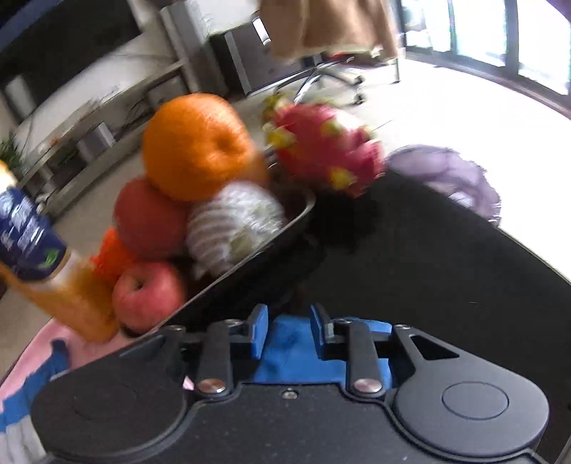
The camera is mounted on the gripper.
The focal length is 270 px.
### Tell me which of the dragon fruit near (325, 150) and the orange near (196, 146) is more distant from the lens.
the dragon fruit

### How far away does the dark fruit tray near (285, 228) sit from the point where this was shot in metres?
0.241 m

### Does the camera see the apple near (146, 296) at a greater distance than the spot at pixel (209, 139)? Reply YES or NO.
YES

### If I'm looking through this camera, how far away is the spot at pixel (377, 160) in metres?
0.258 m

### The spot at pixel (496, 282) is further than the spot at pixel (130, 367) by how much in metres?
0.132 m

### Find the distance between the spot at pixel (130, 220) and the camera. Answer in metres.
0.214 m

